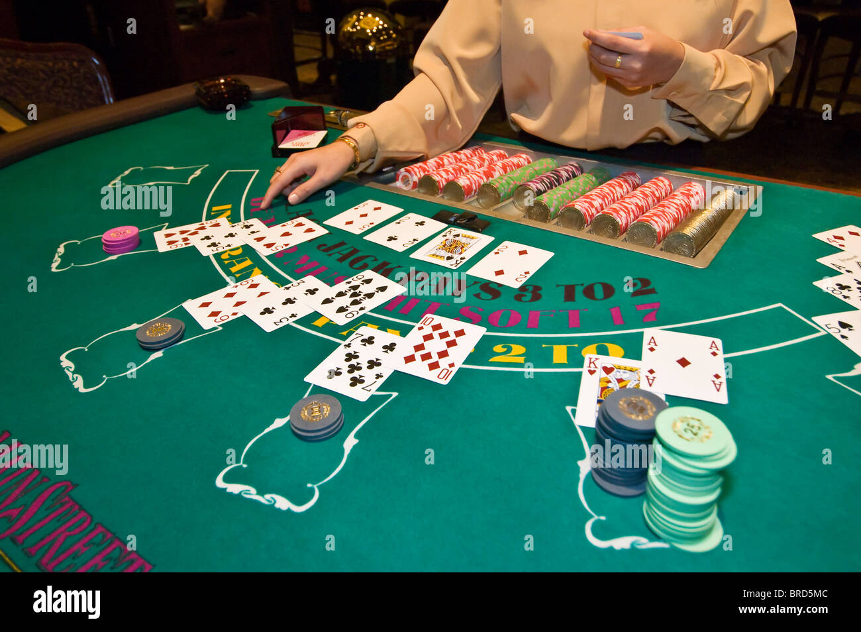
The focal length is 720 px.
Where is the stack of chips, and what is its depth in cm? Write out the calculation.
Position in the image: (688, 477)
Edge pixels: (683, 548), (691, 408)
Apparent size = √((691 − 683)² + (548 − 408)²) = 140 px
Actual size ≈ 7.6 cm
Depth = focal length × actual size / apparent size = 720 × 7.6 / 140 = 39.1 cm
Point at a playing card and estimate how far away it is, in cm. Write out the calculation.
Position in the image: (354, 296)
Edge pixels: (312, 308), (399, 283)
Apparent size = √((399 − 312)² + (308 − 283)²) = 91 px
Actual size ≈ 7.5 cm
Depth = focal length × actual size / apparent size = 720 × 7.5 / 91 = 59.3 cm
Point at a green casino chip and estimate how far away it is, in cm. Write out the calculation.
Position in the image: (691, 431)
Edge pixels: (654, 422), (729, 442)
Apparent size = √((729 − 654)² + (442 − 422)²) = 78 px
Actual size ≈ 4.2 cm
Depth = focal length × actual size / apparent size = 720 × 4.2 / 78 = 38.8 cm
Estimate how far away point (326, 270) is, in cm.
63.5
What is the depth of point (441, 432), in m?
0.467
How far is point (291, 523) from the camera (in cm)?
42.1
